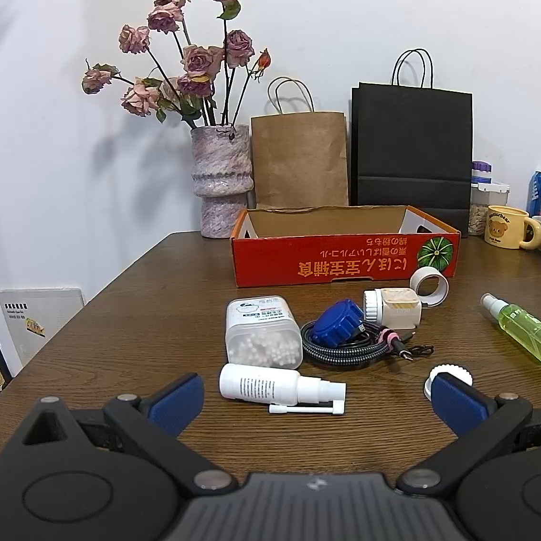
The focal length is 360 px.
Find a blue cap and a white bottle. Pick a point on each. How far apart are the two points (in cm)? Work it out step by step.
Blue cap: at (340, 321), depth ≈ 32.0 cm
White bottle: at (271, 386), depth ≈ 25.7 cm
Difference in the image plane ≈ 6.9 cm
Depth difference = 32.0 − 25.7 = 6.3 cm
Straight-line distance = √(difference in the image plane² + depth difference²) = √(6.9² + 6.3²) = 9.3 cm
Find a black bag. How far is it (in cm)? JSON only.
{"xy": [409, 135], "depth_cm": 67.5}
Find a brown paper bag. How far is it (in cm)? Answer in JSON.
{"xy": [297, 151], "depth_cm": 72.8}
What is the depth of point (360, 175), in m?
0.703
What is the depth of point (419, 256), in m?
0.501
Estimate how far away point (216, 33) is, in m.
0.658
